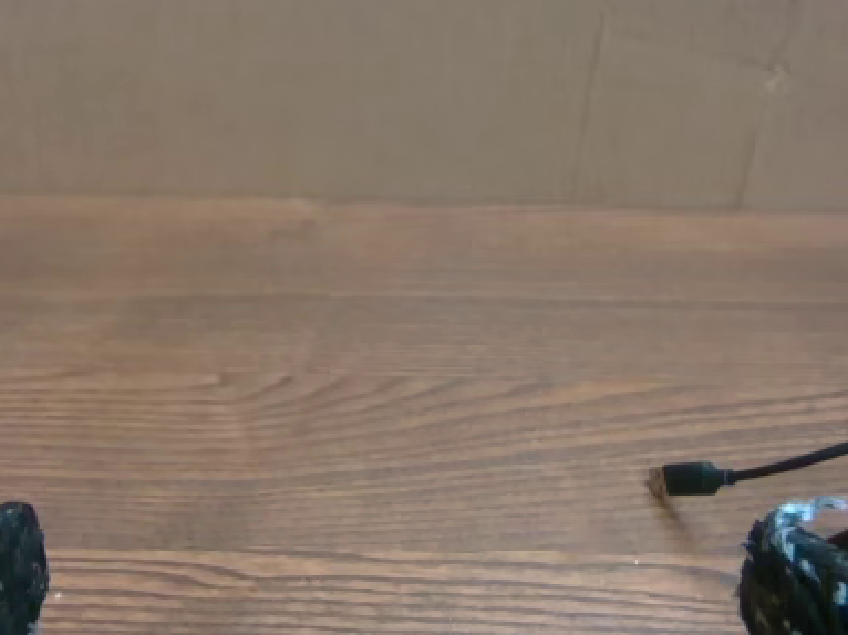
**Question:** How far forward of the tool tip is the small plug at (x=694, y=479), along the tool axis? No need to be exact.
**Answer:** 18cm

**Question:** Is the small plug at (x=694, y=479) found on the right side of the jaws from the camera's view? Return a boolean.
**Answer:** True

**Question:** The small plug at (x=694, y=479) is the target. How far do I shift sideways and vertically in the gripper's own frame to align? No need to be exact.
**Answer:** Right: 13cm, down: 14cm

